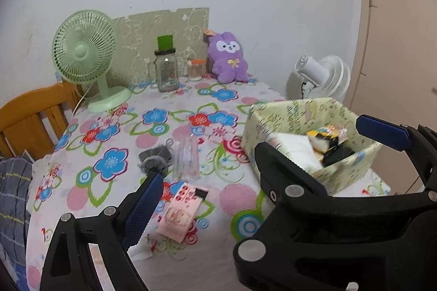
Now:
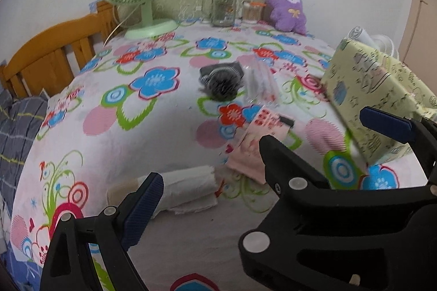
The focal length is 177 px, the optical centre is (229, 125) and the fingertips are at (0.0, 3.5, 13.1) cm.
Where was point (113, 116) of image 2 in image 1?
[86, 195]
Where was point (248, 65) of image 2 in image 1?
[180, 140]
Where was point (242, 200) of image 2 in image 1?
[168, 253]
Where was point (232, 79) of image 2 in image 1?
[158, 165]
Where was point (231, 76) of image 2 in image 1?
[156, 164]
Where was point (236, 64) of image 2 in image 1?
[164, 148]
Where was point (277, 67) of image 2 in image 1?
[207, 134]
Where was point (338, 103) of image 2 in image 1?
[255, 163]
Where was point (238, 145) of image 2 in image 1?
[163, 217]
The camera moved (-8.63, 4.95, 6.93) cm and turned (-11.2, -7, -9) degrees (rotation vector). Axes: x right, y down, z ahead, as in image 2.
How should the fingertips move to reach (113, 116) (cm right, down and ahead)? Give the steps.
Same point in image 1: (86, 195)
Lens distortion: too large to triangulate
Depth ≈ 19.3 cm
Right of the camera ≈ -15.0 cm
Down from the camera ≈ -1.2 cm
From the fingertips = (right, down, depth) - fingertips = (-15.0, -1.2, 19.3) - (0.0, 3.5, 13.1) = (-15.0, -4.7, 6.2) cm
Would closing now pinch that exact spot? no
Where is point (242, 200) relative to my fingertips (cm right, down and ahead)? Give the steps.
Same point in image 1: (168, 253)
Lens distortion: too large to triangulate
Depth ≈ 13.6 cm
Right of the camera ≈ 1.1 cm
Down from the camera ≈ 6.1 cm
From the fingertips = (right, down, depth) - fingertips = (1.1, 6.1, 13.6) - (0.0, 3.5, 13.1) = (1.1, 2.6, 0.5) cm
Would closing now pinch that exact spot? no
